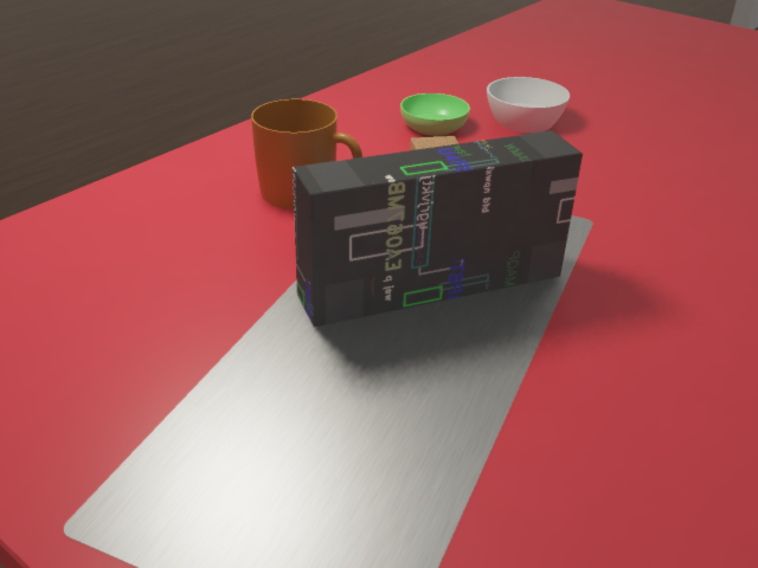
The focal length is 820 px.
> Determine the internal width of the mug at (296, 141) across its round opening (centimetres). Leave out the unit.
8.0
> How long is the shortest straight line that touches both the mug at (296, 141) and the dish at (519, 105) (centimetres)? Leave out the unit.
23.8
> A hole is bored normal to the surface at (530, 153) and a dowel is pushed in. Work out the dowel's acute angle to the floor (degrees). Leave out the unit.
90
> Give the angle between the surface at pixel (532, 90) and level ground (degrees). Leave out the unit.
71
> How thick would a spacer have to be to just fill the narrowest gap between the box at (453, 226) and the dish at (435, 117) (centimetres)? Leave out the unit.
24.6
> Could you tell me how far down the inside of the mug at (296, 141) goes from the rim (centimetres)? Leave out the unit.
7.7
